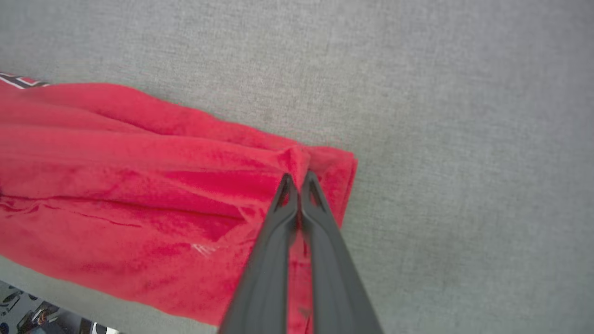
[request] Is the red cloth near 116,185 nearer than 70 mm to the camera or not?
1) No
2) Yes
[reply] 1
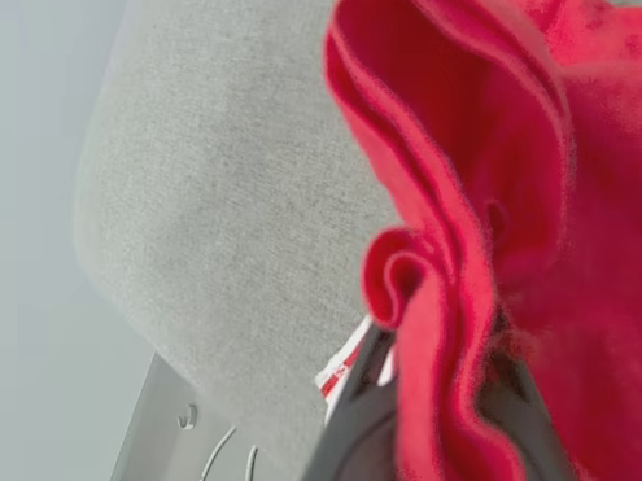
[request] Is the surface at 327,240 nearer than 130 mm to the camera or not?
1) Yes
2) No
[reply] 2
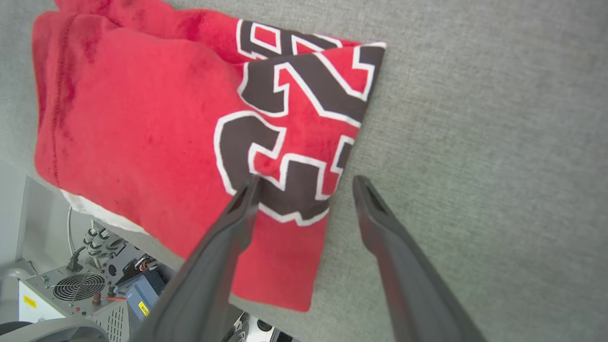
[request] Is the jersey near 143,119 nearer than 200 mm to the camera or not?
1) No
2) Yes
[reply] 2
